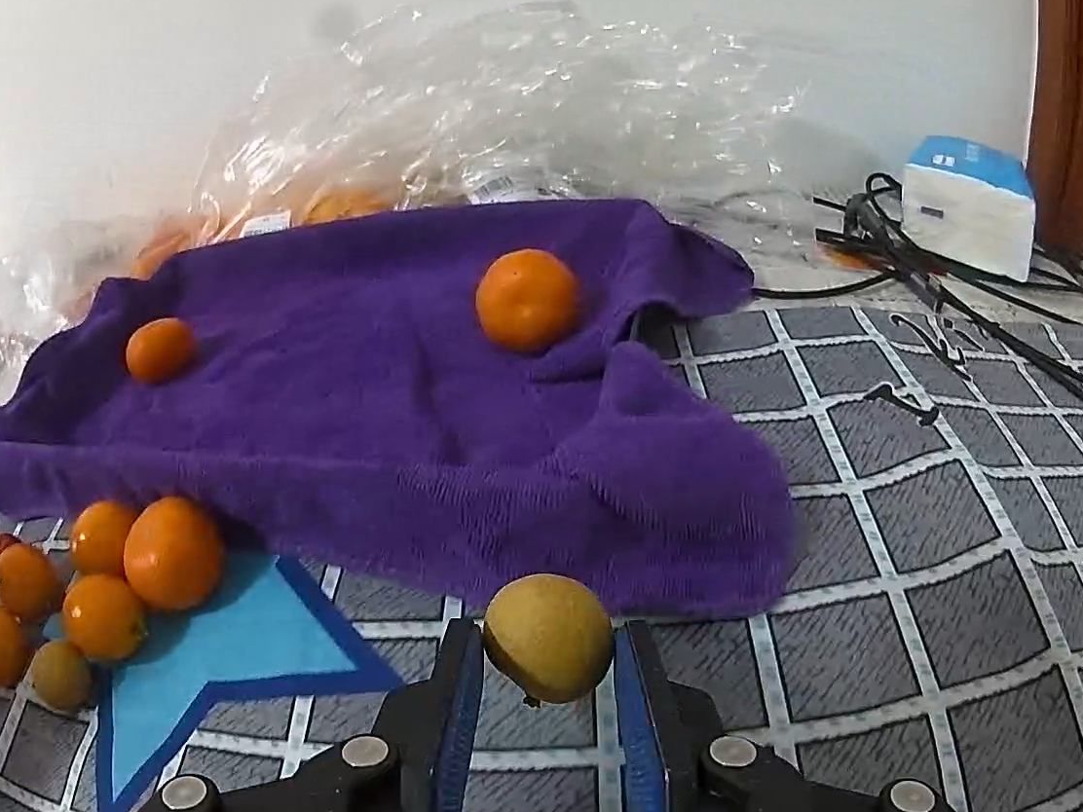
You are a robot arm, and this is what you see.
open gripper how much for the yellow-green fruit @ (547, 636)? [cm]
Approximately 2.7 centimeters.
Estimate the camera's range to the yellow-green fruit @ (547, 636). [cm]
Approximately 10.9 centimeters.
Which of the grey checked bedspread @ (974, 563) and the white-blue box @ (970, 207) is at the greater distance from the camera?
The white-blue box.
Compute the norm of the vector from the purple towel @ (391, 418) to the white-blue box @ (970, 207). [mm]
Approximately 342 millimeters.
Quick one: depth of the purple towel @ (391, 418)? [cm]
Approximately 22.9 centimeters.
